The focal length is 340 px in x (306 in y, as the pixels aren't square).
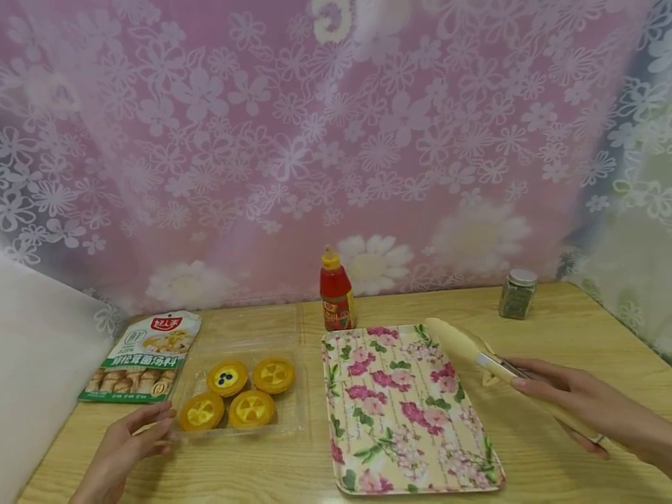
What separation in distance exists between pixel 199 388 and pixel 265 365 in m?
0.132

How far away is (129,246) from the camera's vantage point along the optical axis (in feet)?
2.007

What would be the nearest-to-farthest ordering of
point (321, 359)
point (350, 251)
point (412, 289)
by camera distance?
1. point (321, 359)
2. point (350, 251)
3. point (412, 289)

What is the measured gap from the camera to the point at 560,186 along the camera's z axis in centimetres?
63.7

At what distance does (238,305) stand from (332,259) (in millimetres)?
318

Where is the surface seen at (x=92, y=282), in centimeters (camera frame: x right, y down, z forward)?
(-50.1, 7.1, 63.3)

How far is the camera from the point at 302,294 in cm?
76.8

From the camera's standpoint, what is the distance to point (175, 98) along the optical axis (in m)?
0.442

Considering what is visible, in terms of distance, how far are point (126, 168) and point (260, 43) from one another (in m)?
0.290

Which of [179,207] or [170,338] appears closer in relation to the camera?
[179,207]

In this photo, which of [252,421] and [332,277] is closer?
[252,421]

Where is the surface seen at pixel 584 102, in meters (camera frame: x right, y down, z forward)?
(0.358, -0.243, 0.550)

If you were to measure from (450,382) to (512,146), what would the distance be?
43.9 centimetres

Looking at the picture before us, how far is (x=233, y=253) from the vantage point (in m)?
0.666

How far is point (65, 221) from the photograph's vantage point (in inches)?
20.43

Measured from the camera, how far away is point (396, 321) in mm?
713

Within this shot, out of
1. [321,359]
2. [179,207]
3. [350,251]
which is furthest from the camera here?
[350,251]

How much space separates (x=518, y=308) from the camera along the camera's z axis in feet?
2.237

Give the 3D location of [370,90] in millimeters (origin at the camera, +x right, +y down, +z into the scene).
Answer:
(47, -254, 489)

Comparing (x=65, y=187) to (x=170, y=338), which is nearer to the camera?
(x=65, y=187)

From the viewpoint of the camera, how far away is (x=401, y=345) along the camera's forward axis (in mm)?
652

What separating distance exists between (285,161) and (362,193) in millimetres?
150

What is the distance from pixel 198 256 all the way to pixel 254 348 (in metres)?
0.237
